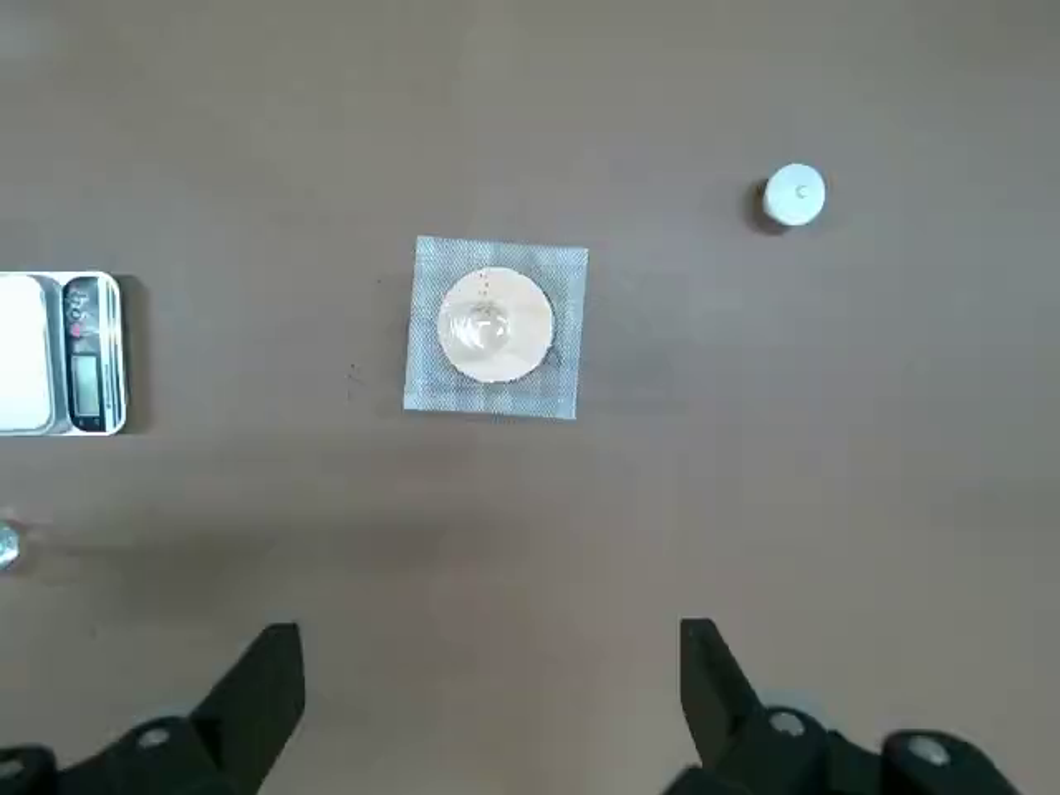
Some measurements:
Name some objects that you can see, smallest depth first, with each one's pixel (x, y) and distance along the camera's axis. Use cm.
- clear glass object: [482, 328], 45.1 cm
- blue square mat: [431, 383], 46.9 cm
- white bottle cap: [795, 192], 54.6 cm
- silver digital scale: [62, 360], 57.0 cm
- clear glass object: [10, 542], 60.0 cm

